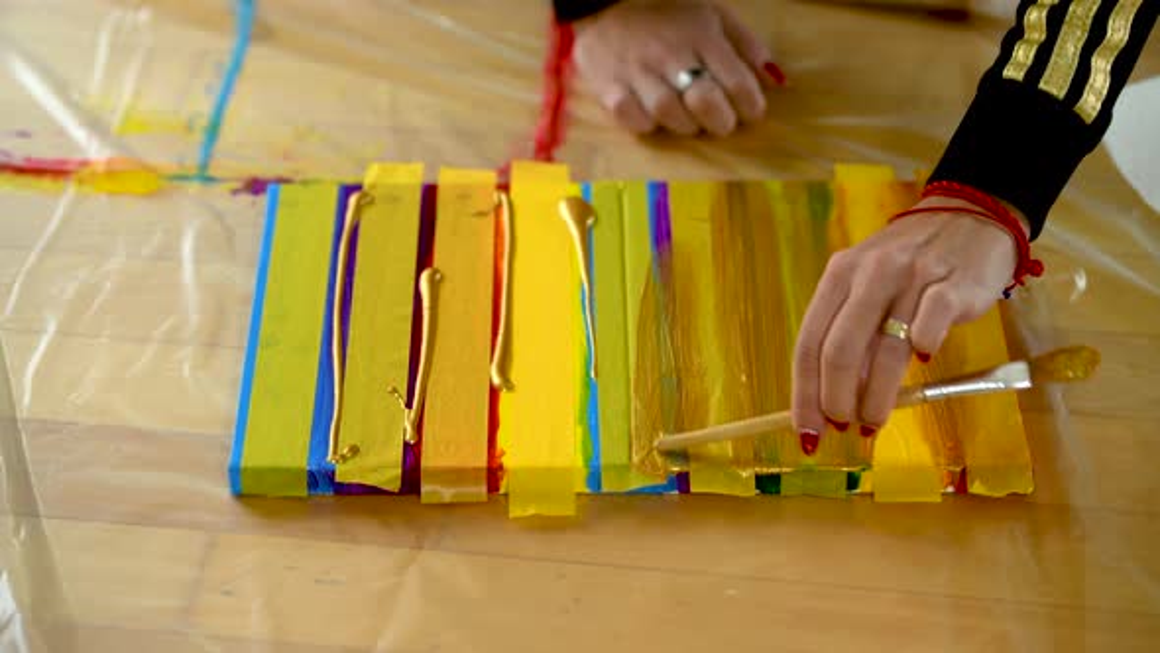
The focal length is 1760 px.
What is the distance between the red beaded bracelet at (984, 213) and the wooden brush handle at (757, 425), measured point to point? 14.2 cm
What's the 3D distance the spot at pixel (148, 498) to the spot at pixel (687, 16)? 41.7 cm
Give me the direct distance from the spot at pixel (48, 193) to the spot at pixel (757, 205). 39.0 cm
